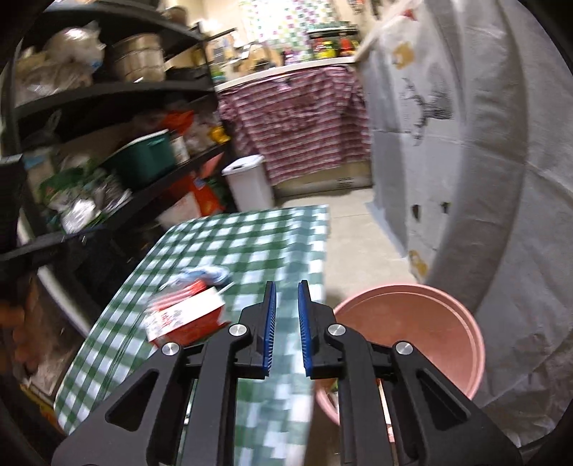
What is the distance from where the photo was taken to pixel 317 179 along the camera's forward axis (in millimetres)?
1341

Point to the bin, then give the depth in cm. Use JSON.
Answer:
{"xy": [412, 323], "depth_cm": 32.7}

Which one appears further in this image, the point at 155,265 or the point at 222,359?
the point at 155,265

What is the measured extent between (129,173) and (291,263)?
0.621 m

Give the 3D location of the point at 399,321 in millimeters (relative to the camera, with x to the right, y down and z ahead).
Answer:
(205, 156, 339)

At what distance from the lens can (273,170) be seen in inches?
48.79

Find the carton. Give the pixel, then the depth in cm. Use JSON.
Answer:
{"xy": [186, 315], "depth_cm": 26.2}

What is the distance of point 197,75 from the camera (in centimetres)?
92.9

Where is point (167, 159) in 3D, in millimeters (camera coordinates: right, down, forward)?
(-450, -288, 713)

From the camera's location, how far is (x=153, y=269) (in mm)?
463

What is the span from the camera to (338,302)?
676mm

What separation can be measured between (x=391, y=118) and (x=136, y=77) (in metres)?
0.970

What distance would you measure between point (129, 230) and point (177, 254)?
13.38 inches

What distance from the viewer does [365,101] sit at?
93.4cm

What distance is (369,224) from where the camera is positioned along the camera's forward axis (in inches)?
39.34

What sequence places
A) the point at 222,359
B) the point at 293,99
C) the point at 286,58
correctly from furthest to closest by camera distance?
the point at 286,58 > the point at 293,99 > the point at 222,359

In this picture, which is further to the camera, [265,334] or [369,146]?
[369,146]

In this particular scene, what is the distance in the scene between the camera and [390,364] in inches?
2.44

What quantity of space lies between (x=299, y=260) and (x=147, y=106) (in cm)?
96.6
